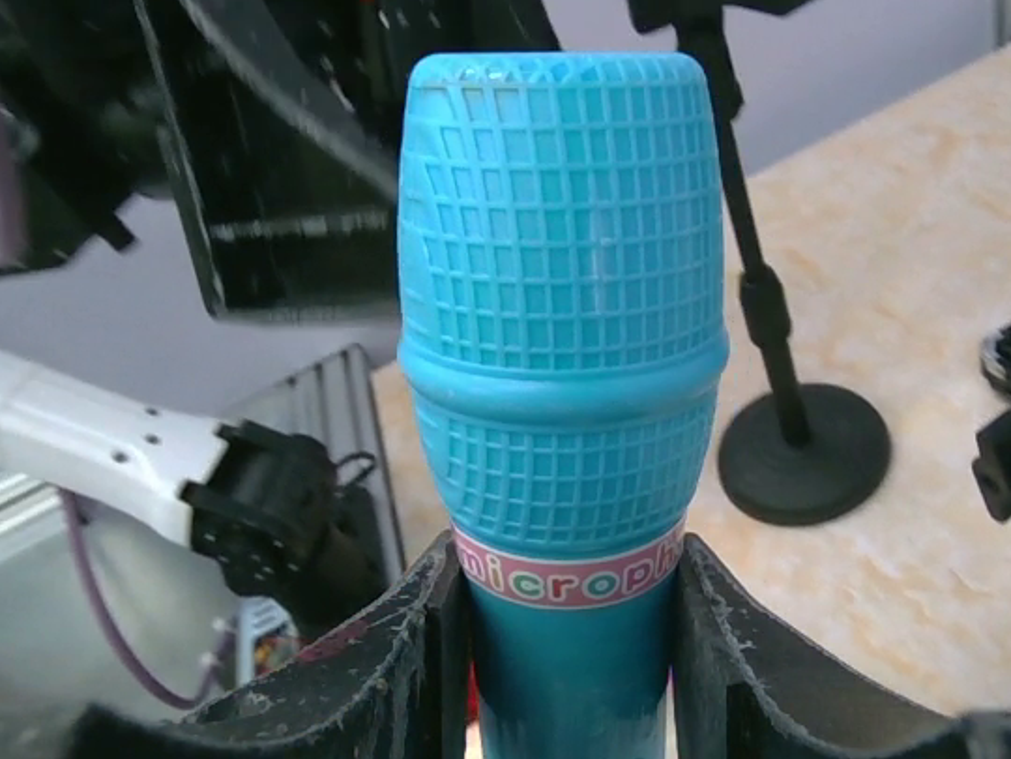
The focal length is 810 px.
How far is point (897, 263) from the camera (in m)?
0.62
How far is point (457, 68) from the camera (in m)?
0.08
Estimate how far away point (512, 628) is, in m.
0.11
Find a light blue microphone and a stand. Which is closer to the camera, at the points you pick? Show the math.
Light blue microphone: at (562, 259), depth ≈ 8.8 cm
Stand: at (805, 443), depth ≈ 50.9 cm
Depths: 8.8 < 50.9
Closer: light blue microphone
